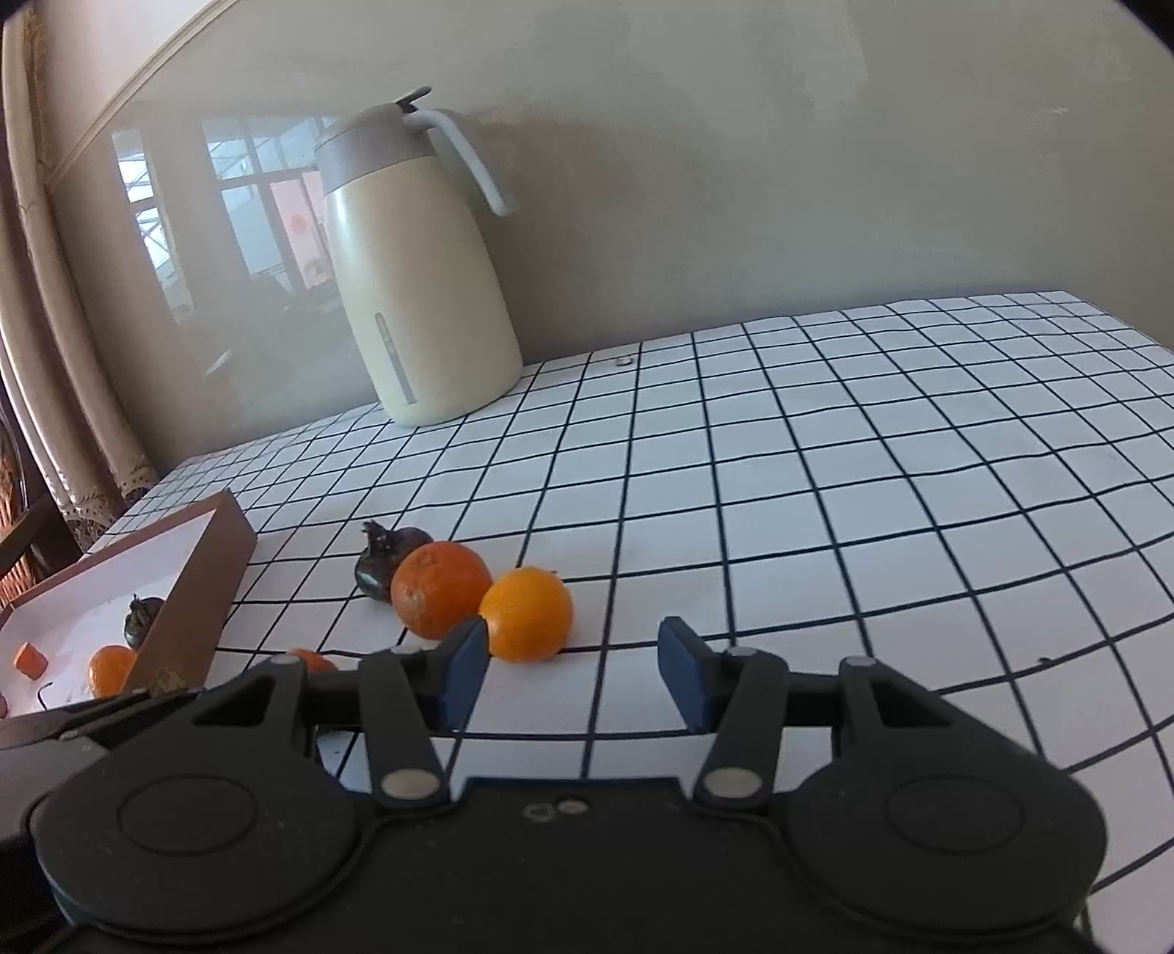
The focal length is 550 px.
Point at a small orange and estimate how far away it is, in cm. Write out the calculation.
Position in the image: (527, 613)
Opposite edges: (518, 568), (536, 661)
Apparent size = √((536 - 518)² + (661 - 568)²) = 95 px
True size ≈ 3.4 cm
Depth = focal length · true size / apparent size = 550 · 3.4 / 95 = 19.7 cm
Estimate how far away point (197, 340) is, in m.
0.567
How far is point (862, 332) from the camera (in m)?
0.384
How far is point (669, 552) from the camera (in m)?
0.234
